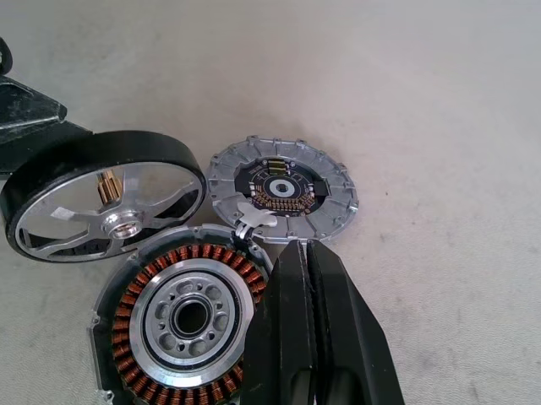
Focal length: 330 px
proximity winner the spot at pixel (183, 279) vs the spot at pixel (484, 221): the spot at pixel (183, 279)
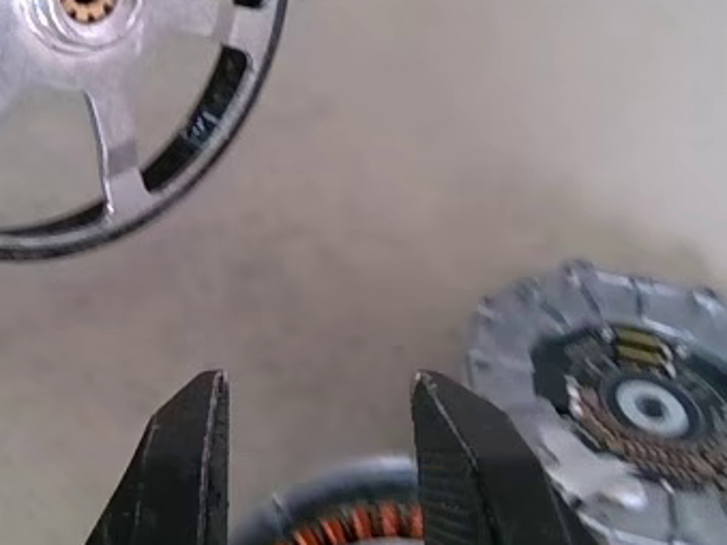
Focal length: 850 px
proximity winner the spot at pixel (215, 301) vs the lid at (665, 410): the lid at (665, 410)
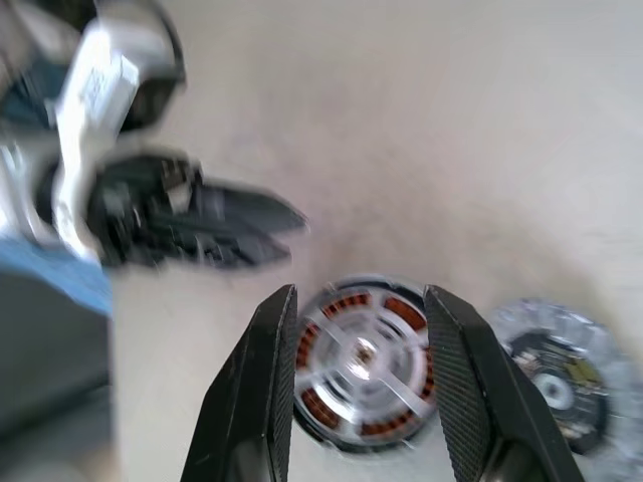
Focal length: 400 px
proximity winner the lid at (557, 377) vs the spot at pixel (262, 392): the spot at pixel (262, 392)
